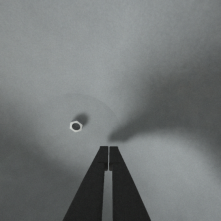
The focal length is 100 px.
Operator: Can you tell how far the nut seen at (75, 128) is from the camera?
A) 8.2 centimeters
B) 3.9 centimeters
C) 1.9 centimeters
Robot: A)
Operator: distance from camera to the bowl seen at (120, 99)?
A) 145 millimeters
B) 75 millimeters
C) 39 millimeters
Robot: B)
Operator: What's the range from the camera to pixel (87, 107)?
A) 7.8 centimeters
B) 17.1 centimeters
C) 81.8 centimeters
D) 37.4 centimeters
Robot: A)
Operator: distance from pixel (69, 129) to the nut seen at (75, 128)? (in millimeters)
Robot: 8 millimeters
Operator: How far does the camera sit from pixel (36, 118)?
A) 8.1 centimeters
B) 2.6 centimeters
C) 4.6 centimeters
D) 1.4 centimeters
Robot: A)
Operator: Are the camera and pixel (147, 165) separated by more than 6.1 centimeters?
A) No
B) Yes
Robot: B)
